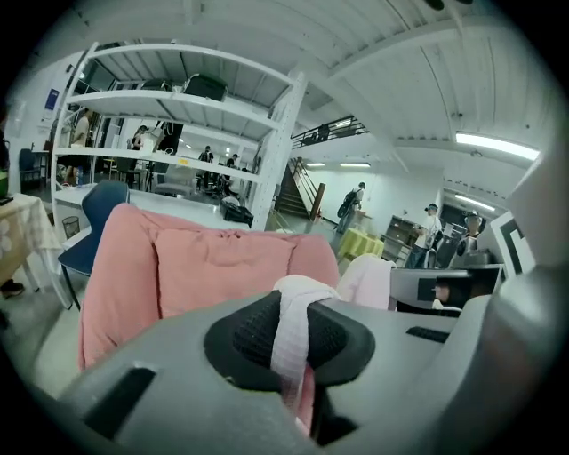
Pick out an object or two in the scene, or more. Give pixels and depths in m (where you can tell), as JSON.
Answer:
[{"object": "cloth", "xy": [292, 331]}, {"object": "seat", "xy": [214, 266], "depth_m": 0.286}]

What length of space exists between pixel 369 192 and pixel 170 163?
182.16 inches

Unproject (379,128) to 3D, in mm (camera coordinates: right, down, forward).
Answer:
(1749, -1792, 1840)

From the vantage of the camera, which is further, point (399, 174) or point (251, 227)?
point (399, 174)

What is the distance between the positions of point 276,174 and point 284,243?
3.687 feet

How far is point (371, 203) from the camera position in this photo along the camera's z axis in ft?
12.040

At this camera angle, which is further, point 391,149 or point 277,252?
point 391,149

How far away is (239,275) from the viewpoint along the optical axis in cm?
30.5

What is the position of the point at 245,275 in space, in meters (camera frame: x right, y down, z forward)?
(-0.095, 0.125, 0.311)

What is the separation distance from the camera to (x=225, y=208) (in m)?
1.012

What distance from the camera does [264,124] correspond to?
0.813 m

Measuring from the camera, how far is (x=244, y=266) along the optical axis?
12.54 inches

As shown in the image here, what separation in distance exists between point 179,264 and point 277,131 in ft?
3.325

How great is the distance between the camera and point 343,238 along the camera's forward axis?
1889 millimetres

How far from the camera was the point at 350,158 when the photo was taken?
4034 millimetres

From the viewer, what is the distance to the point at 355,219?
3705 millimetres

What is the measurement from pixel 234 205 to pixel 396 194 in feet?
13.305

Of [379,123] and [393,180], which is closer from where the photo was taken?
[379,123]
